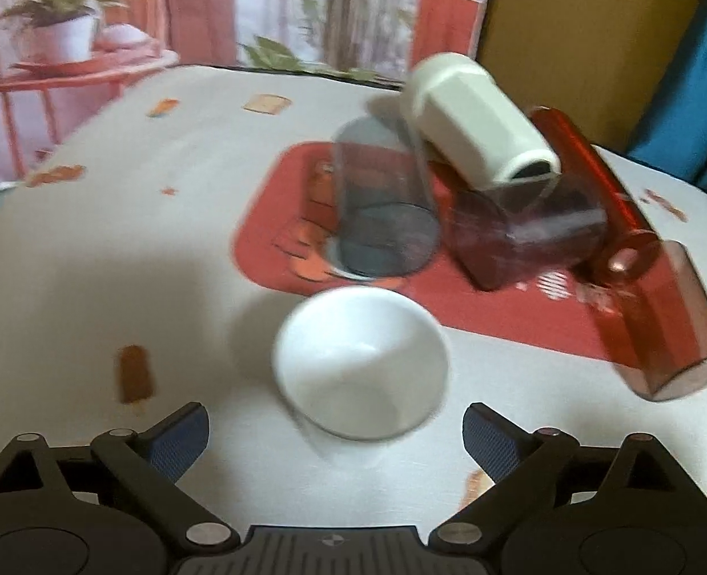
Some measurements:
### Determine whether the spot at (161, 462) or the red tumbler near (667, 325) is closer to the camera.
The spot at (161, 462), it seems.

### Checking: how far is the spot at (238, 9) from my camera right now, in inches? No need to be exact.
Approximately 21 in.

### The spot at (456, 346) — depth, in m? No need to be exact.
I'd say 0.24 m.

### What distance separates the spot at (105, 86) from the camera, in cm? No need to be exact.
61 cm or so.

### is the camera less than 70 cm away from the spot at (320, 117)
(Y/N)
Y.

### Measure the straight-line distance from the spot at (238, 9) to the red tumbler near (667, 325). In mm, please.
They're about 670 mm apart.

